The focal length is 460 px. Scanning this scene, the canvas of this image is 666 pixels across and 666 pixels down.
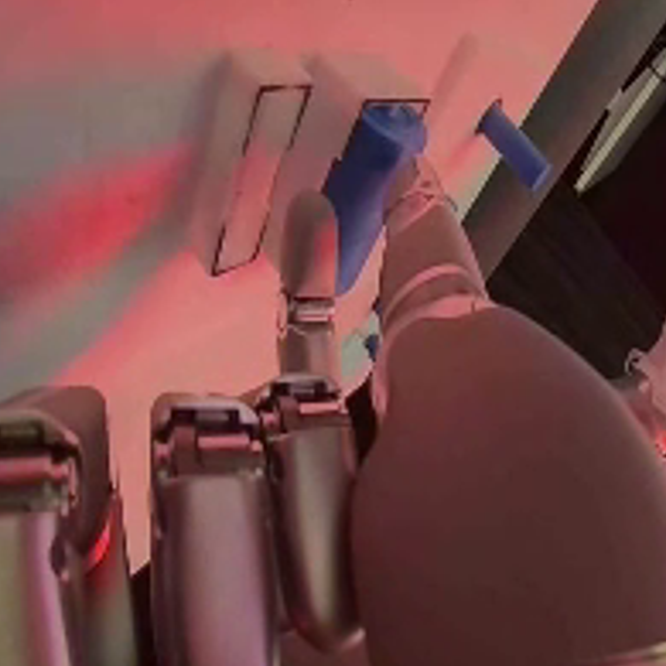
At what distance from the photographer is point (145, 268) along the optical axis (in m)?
0.14

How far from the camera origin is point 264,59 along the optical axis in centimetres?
11.0

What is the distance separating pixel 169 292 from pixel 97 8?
8.5 centimetres

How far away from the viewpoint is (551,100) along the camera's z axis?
0.34 meters

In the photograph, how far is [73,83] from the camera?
0.08m

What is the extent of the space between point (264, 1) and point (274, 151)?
3.3cm

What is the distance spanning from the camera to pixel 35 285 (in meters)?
0.11

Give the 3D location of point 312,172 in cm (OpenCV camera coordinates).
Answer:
(-0.7, -3.9, 13.8)

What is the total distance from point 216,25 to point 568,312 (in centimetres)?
188.5

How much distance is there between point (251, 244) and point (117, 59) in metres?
0.07

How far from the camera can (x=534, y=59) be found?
0.24 metres

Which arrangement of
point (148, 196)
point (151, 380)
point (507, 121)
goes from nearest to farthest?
point (148, 196) → point (151, 380) → point (507, 121)

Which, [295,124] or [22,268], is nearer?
[22,268]

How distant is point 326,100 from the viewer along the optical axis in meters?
0.12

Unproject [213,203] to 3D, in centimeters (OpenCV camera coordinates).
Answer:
(-3.4, -3.0, 12.8)

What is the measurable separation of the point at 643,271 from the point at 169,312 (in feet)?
9.91

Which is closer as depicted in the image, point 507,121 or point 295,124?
point 295,124

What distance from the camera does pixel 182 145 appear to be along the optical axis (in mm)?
115

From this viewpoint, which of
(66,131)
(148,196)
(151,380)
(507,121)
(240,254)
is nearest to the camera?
(66,131)

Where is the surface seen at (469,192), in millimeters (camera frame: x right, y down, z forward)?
(101, -85, 328)

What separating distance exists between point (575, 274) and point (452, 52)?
2073 millimetres

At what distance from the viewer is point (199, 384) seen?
209 mm

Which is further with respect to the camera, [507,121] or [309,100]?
[507,121]
